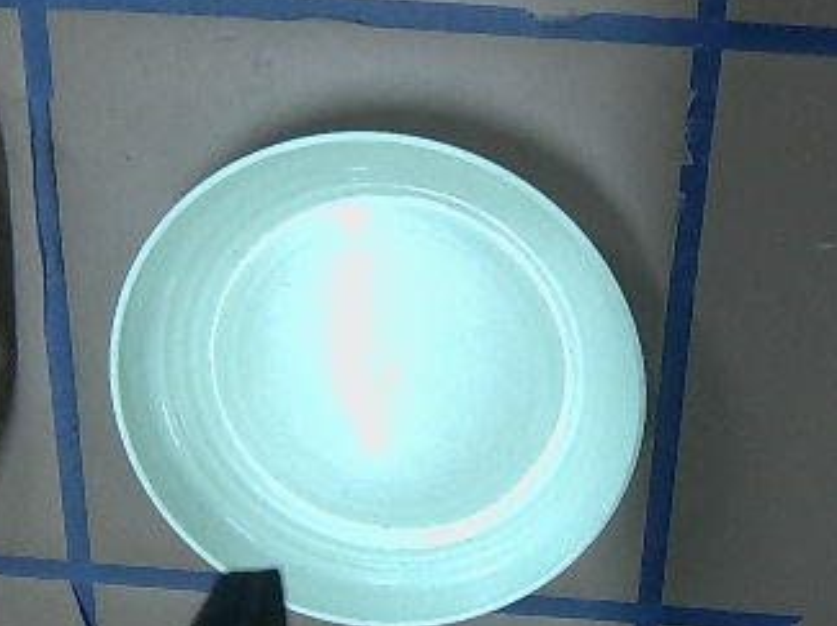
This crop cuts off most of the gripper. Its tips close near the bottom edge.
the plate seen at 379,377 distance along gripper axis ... 29.2 cm
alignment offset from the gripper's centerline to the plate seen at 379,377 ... 8.6 cm to the left / 4.9 cm down
